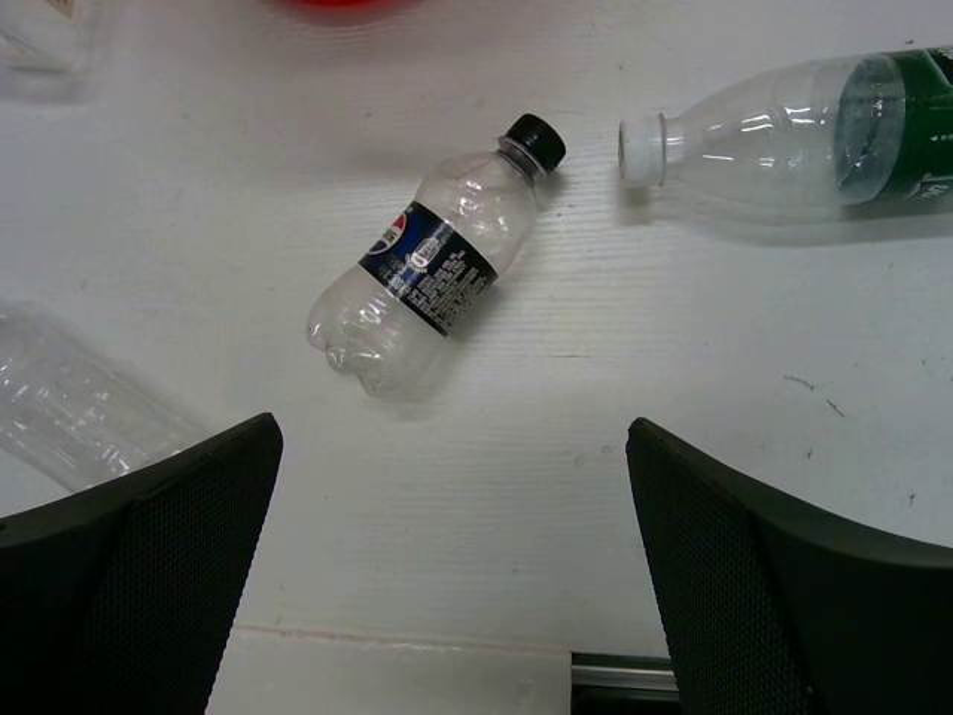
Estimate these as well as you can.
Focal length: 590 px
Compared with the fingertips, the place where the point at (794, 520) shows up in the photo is lower.
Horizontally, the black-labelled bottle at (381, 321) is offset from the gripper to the left.
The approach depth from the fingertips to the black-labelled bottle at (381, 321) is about 11 cm.
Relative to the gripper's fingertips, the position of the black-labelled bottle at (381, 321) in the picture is higher.
